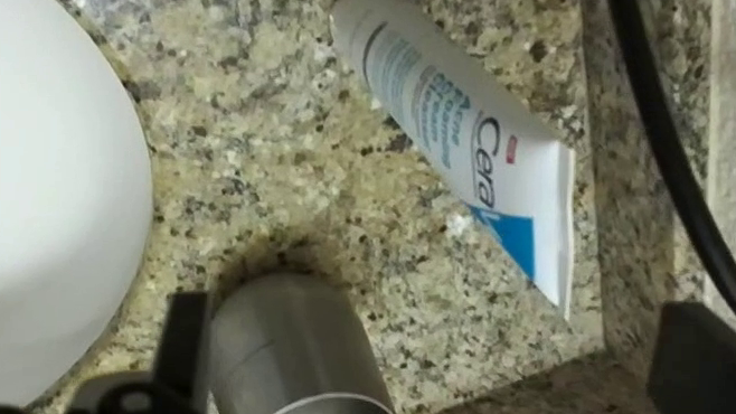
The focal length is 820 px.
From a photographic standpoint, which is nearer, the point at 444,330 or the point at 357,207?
the point at 357,207

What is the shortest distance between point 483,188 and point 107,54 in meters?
0.19

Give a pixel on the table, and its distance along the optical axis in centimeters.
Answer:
(243, 139), 40.6 centimeters

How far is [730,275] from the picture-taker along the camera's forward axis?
251mm

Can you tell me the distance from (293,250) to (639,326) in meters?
0.22

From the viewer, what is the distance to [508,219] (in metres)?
0.26

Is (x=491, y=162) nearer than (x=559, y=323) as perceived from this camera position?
Yes

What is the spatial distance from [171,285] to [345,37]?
16.9 cm

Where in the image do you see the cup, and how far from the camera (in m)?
[293,344], 0.389 m

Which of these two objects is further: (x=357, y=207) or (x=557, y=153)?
(x=357, y=207)

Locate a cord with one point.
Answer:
(644, 72)

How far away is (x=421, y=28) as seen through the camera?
319 mm

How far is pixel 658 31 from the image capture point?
368mm

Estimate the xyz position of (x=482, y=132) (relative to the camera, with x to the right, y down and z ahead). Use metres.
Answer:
(0.034, -0.023, 0.256)

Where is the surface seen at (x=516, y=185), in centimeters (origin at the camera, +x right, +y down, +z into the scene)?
(4.3, -0.6, 24.7)

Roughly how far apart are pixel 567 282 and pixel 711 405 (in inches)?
4.02

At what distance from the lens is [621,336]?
0.54 m

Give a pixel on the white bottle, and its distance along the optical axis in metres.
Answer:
(460, 126), 0.267 metres

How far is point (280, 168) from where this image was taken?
42.0 centimetres

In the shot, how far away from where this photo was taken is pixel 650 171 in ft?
1.38

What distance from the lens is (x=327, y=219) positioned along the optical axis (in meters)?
0.45
